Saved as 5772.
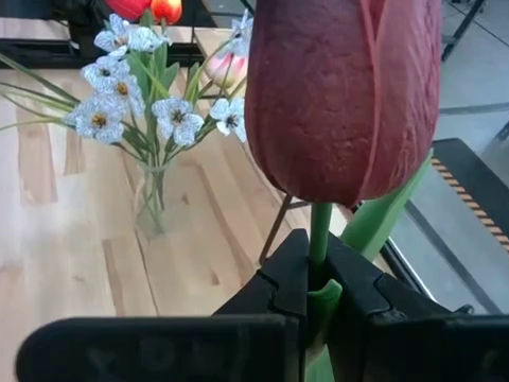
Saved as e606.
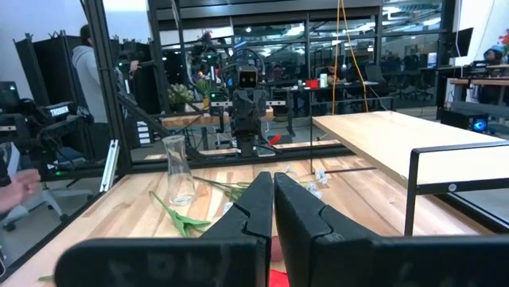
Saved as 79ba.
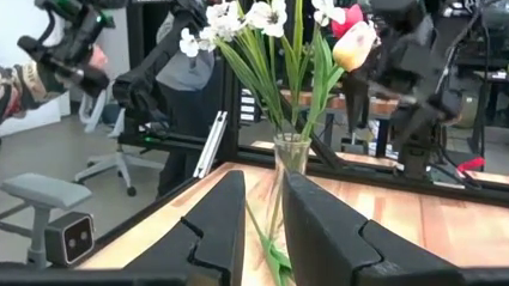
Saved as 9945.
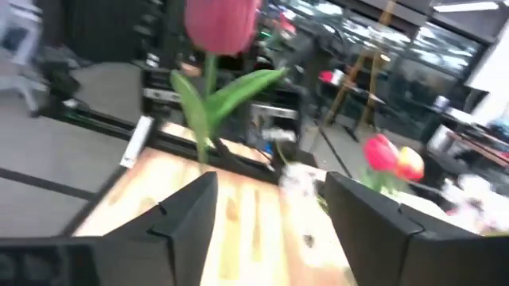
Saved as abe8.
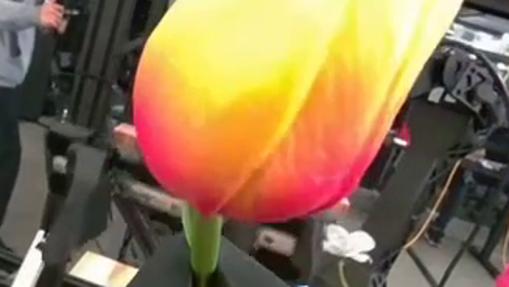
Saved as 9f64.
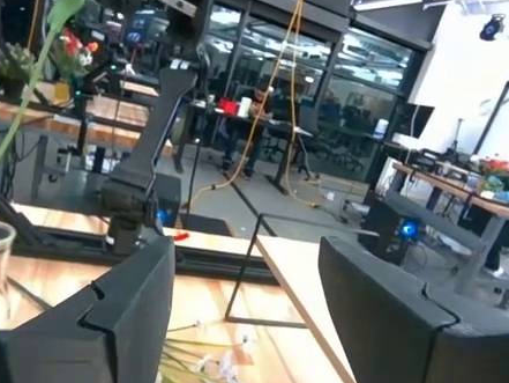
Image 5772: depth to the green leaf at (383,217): 11.9 cm
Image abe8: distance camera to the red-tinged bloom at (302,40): 8.1 cm
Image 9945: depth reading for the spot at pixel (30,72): 224.7 cm
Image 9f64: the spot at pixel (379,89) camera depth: 487.5 cm
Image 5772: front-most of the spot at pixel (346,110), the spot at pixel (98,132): the spot at pixel (346,110)
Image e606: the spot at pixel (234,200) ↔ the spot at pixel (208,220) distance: 8.2 cm
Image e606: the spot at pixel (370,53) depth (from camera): 443.1 cm
